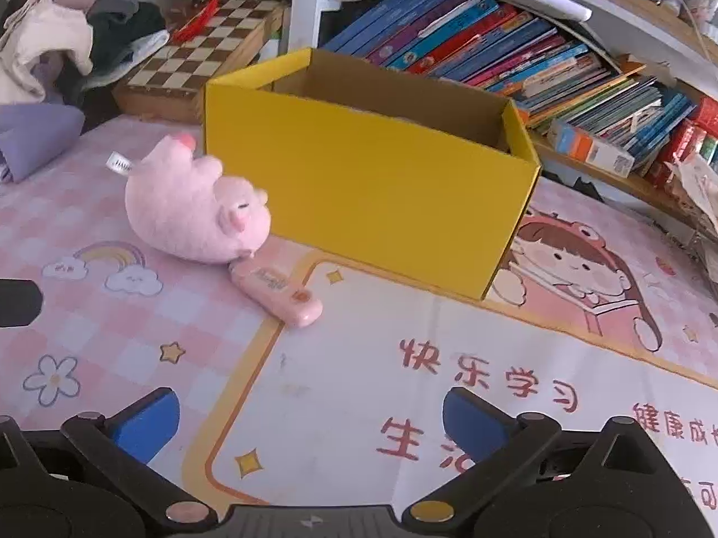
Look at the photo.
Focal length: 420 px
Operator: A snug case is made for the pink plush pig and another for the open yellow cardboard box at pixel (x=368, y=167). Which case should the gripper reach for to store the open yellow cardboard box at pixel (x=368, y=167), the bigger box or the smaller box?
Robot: the bigger box
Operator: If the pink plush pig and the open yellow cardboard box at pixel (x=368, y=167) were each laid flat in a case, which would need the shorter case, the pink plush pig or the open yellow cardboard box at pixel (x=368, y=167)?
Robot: the pink plush pig
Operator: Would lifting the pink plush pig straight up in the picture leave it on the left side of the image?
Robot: yes
